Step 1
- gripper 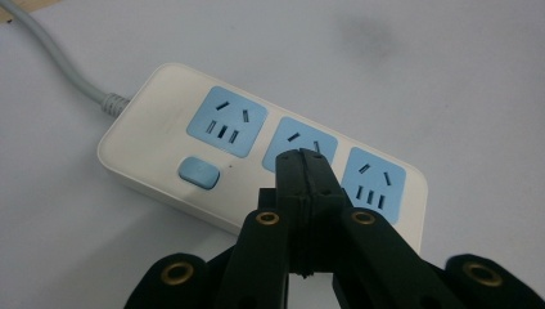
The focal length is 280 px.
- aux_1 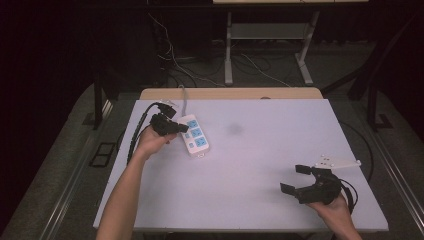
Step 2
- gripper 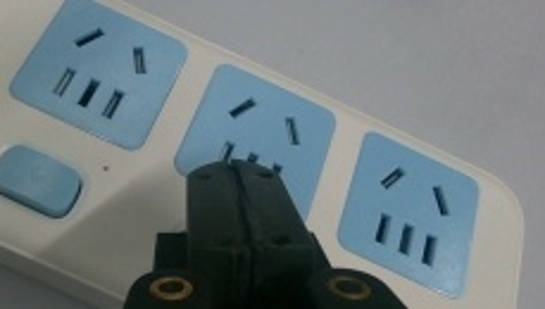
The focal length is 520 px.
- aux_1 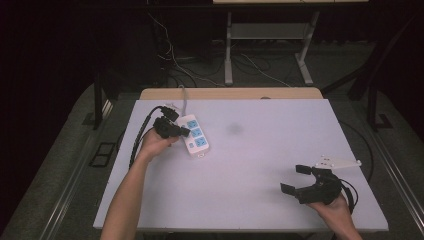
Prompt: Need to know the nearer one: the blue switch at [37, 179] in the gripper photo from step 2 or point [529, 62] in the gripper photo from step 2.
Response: the blue switch at [37, 179] in the gripper photo from step 2

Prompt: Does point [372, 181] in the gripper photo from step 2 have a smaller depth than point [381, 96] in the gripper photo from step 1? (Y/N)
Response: Y

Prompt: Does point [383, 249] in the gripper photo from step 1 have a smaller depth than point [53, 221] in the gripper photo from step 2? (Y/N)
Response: Y

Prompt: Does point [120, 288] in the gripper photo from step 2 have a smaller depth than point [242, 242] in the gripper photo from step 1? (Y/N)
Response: N

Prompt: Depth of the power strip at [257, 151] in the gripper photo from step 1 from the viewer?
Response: 144 mm

